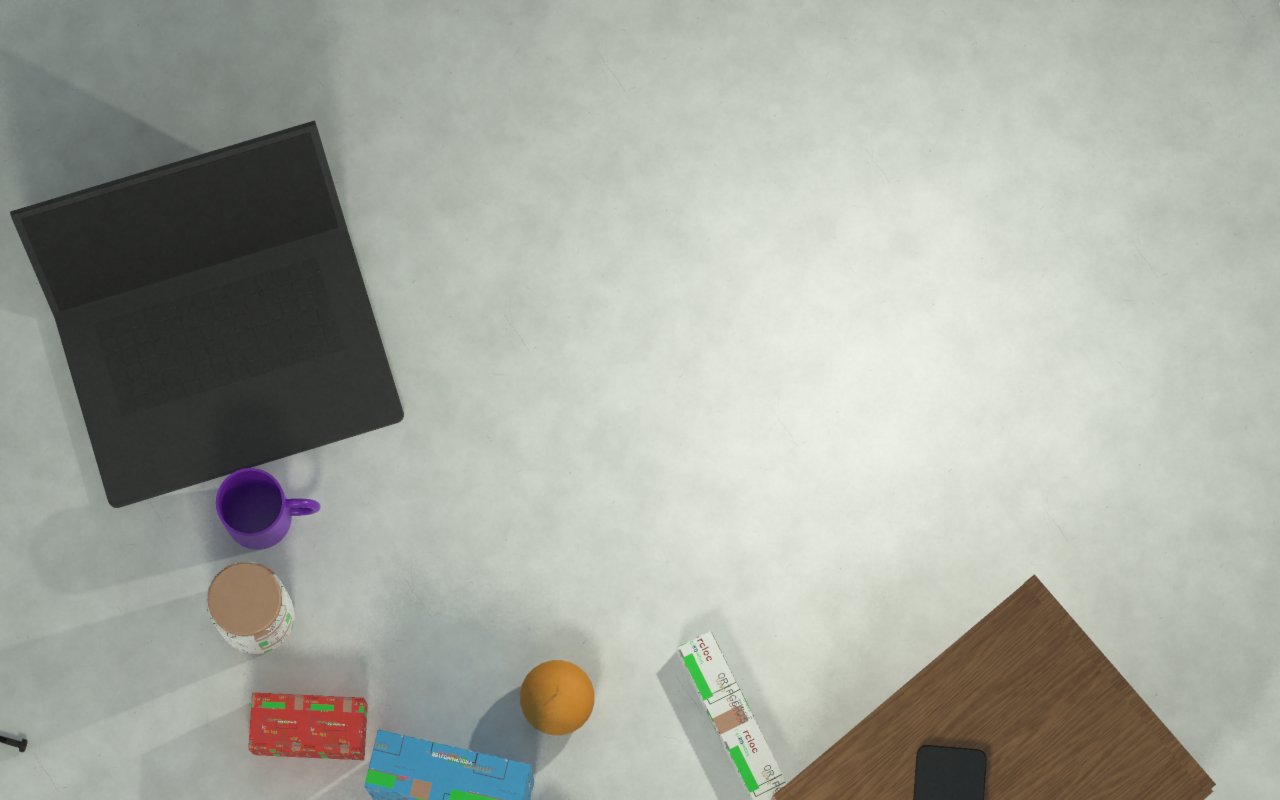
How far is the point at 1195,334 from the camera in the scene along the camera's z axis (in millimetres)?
4695

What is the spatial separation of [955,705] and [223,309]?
3.563 feet

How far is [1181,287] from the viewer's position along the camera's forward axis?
4.71m

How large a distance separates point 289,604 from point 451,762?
0.979 feet

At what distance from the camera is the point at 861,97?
15.560 feet

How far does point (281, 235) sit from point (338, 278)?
0.08m

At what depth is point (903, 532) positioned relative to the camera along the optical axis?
15.260ft

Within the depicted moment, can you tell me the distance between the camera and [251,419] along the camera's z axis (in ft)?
15.28

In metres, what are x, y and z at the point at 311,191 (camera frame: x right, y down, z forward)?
(-0.371, -0.236, 4.614)

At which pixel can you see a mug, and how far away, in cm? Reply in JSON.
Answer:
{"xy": [258, 508], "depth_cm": 464.7}

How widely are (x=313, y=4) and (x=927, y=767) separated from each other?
4.204ft

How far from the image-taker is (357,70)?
15.565ft

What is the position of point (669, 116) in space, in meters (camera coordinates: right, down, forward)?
(0.034, -0.329, 4.737)

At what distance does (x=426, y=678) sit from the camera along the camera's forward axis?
15.149ft

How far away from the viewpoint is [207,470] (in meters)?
4.65
